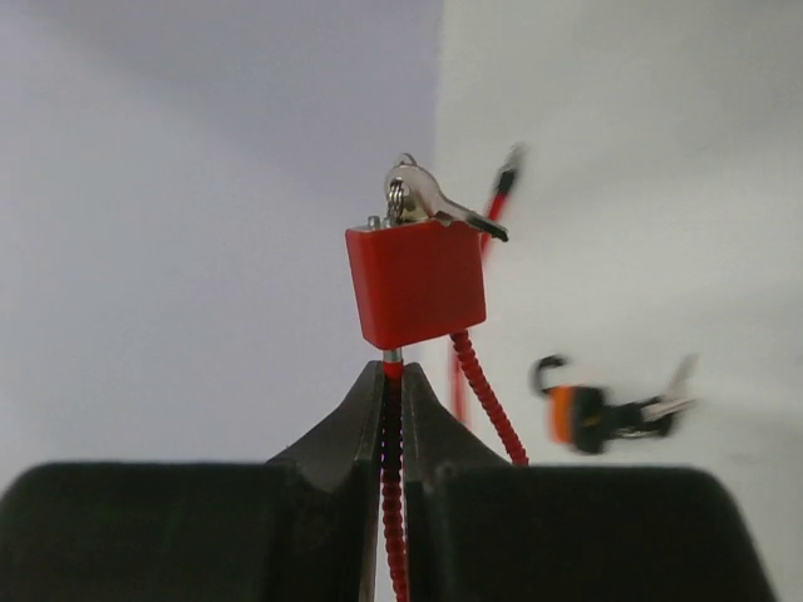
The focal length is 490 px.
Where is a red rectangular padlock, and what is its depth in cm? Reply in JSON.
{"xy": [417, 272], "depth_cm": 12.2}
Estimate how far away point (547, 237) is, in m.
0.41
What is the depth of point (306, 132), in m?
0.60
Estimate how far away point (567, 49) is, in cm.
39.9
